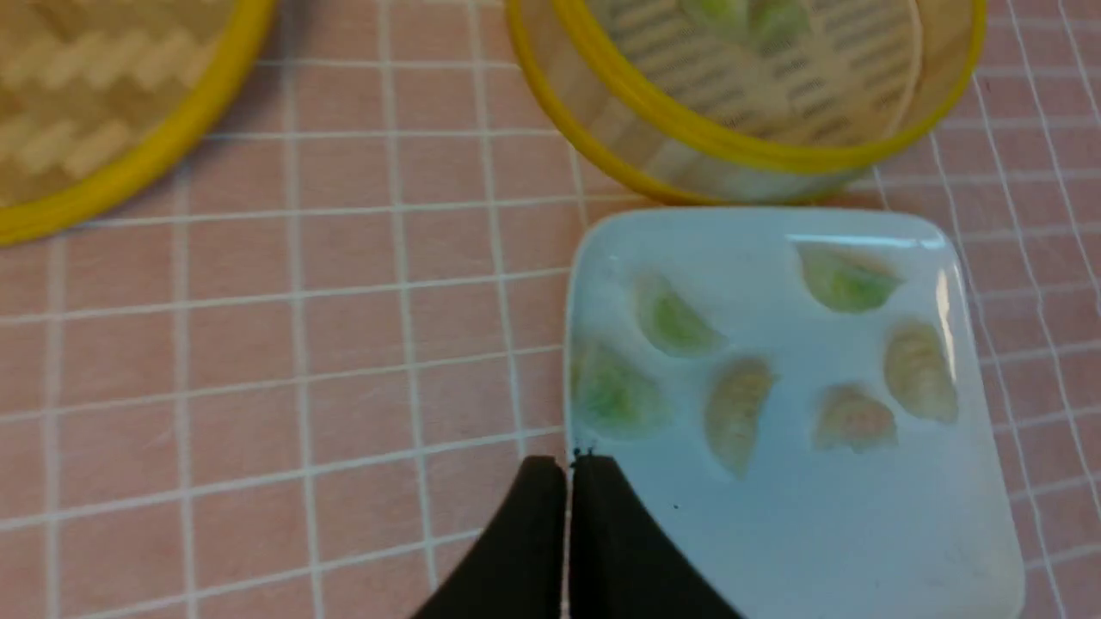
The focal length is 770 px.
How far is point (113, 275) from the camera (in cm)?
33.9
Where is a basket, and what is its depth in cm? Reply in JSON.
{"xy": [688, 155], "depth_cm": 37.1}
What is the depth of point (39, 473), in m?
0.311
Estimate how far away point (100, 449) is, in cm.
32.0
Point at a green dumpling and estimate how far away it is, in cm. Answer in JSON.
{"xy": [615, 396], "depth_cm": 35.7}
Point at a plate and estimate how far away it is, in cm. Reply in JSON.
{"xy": [817, 534], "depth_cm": 39.6}
